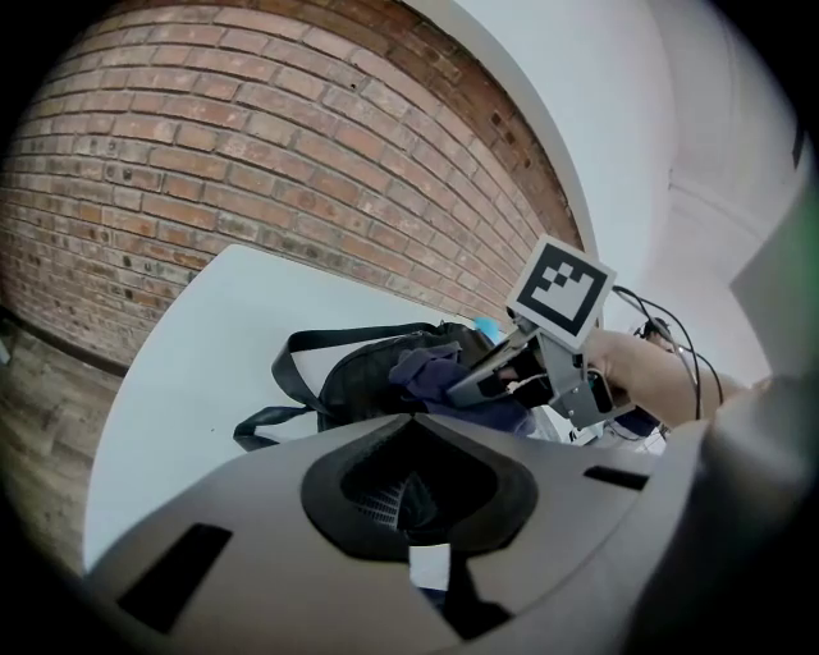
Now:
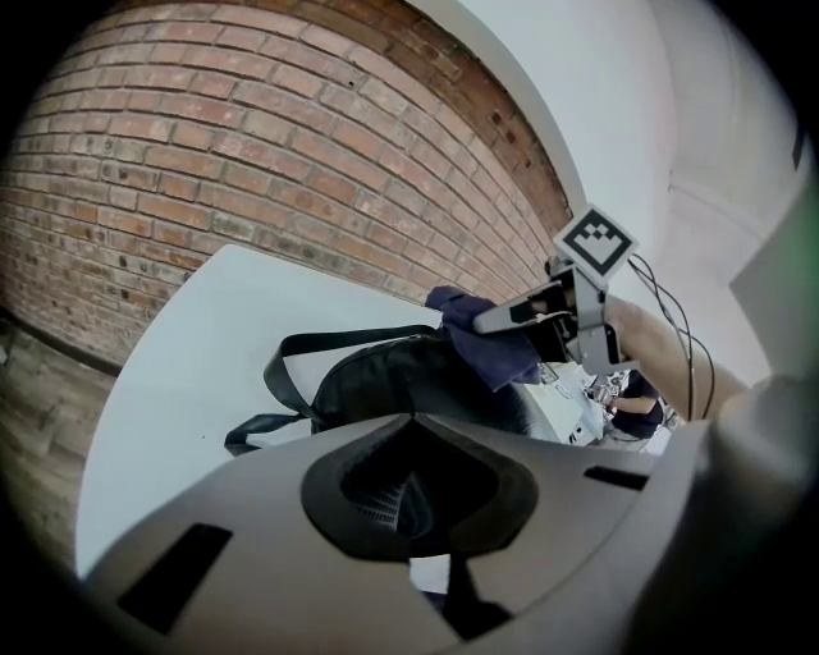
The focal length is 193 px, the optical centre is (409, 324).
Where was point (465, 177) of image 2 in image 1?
[465, 177]
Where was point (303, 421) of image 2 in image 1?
[310, 413]
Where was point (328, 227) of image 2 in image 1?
[331, 227]
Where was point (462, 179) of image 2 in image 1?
[463, 180]
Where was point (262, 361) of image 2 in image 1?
[270, 357]
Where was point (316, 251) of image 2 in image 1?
[319, 250]
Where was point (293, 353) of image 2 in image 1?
[300, 349]
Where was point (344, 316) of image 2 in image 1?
[348, 314]
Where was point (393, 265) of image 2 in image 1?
[395, 264]
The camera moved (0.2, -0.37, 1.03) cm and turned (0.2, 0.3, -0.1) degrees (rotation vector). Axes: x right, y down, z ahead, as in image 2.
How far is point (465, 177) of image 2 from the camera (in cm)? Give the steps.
In image 1: (465, 177)
Lens distortion: too large to triangulate
Estimated depth ≈ 45.6 cm
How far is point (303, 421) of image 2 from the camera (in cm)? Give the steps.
In image 1: (310, 413)
Lens distortion: too large to triangulate
Estimated depth ≈ 18.3 cm
